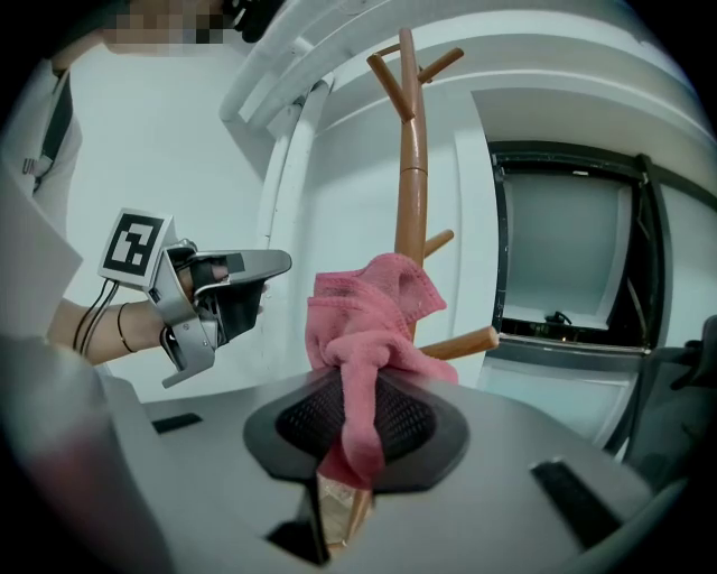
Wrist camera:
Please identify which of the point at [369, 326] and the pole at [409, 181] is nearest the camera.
the point at [369, 326]
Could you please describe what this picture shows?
A wide-angle view shows a pink cloth held in front of a wooden coat stand, with a person's hand in a metal gripper device on the left and a dark-framed window on the right.
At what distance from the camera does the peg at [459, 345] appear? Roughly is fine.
0.12 metres
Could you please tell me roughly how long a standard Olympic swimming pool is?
50 metres
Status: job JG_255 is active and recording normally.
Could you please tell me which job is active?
JG_255
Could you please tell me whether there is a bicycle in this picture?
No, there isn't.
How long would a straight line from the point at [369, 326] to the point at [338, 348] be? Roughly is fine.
0.02 metres
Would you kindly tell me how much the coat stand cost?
I'm afraid the price can't be told from the photo.
